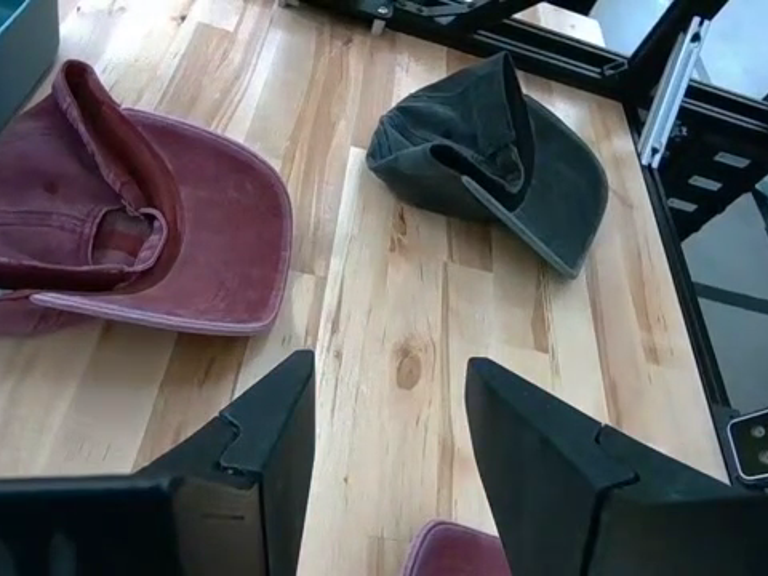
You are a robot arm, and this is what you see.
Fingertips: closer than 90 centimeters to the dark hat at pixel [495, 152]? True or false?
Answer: True.
